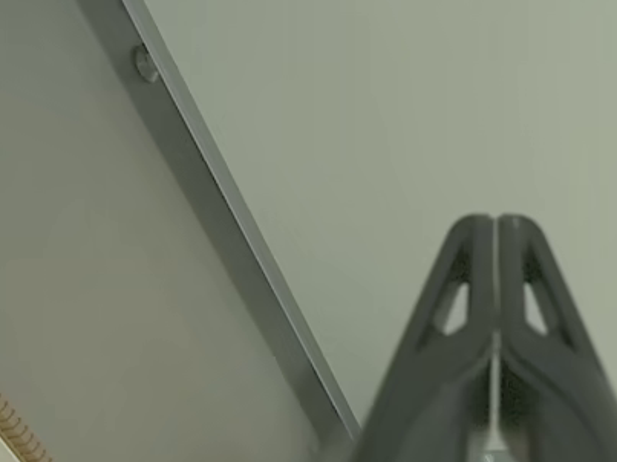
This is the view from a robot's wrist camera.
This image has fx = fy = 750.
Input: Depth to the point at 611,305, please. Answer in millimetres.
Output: 700mm or so.
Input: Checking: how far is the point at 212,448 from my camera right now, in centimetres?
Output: That's 80.9cm.
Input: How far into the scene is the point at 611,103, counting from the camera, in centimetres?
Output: About 57.7cm.
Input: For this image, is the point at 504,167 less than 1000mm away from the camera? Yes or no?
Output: Yes.
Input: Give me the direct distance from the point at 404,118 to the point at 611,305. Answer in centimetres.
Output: Somewhere around 28.0cm.
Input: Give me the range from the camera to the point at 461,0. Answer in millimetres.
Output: Roughly 572mm from the viewpoint.
